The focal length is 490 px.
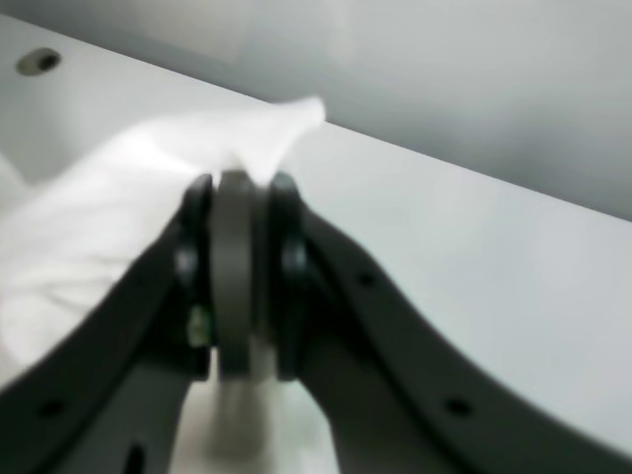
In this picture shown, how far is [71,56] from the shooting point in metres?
0.695

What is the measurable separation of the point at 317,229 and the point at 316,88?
0.573 m

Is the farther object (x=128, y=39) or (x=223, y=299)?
(x=128, y=39)

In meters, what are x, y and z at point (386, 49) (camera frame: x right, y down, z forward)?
(0.077, -0.210, 0.561)

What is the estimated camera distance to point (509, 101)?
55.1 centimetres

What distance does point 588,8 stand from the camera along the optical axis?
0.460 m

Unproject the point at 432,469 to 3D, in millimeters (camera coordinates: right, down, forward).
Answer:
(13, 26, 56)

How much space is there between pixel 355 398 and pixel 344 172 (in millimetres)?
510

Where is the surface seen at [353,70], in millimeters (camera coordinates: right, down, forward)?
(42, -201, 597)

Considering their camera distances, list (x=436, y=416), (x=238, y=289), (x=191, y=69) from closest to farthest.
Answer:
(x=436, y=416)
(x=238, y=289)
(x=191, y=69)

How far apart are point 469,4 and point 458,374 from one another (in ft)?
1.670

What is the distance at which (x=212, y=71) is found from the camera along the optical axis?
685 mm

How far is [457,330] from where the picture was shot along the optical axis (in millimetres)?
465

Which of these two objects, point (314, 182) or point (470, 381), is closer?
point (470, 381)

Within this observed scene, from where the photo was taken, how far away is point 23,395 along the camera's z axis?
56 mm

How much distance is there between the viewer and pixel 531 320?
47.5 cm

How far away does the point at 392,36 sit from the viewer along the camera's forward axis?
54.6cm

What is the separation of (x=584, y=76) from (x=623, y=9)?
0.216 ft

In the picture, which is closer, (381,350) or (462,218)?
(381,350)

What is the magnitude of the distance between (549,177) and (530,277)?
15.3 centimetres

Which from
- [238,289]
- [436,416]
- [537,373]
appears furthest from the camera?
[537,373]

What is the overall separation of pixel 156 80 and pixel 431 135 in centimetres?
37.6

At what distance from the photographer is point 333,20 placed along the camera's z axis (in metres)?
0.559
